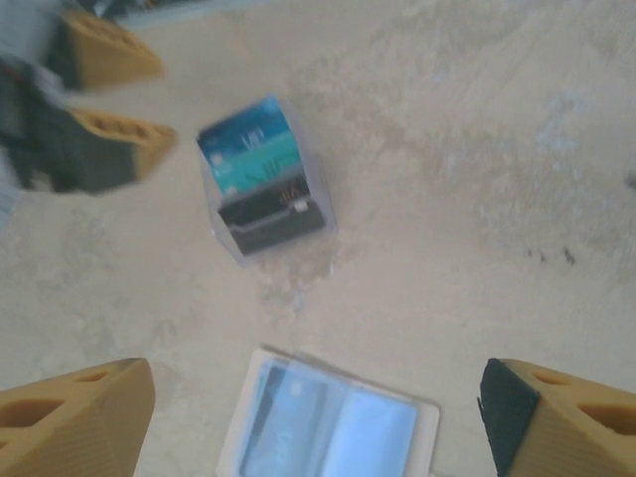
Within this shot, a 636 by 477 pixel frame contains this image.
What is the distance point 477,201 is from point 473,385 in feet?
0.471

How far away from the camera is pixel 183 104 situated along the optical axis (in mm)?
532

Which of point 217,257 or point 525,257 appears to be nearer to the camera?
point 525,257

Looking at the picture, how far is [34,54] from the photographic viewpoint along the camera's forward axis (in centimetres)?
23.6

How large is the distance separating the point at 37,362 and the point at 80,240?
154mm

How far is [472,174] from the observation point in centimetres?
33.2

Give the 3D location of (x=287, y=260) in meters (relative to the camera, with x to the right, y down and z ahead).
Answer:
(-0.027, 0.024, 0.374)

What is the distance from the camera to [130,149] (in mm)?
239

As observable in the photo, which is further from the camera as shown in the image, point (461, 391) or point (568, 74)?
point (568, 74)

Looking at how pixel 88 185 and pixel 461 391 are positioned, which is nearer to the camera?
pixel 88 185

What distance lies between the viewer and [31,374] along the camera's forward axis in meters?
0.457

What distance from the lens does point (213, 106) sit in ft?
1.655

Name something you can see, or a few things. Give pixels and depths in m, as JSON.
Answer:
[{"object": "holder", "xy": [328, 432], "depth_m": 0.296}]

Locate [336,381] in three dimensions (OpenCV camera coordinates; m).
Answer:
(0.016, 0.115, 0.310)

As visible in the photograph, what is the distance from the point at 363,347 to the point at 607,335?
0.167m

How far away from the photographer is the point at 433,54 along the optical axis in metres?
0.394

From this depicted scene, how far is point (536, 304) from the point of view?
0.910 feet

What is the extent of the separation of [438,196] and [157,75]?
0.248 m
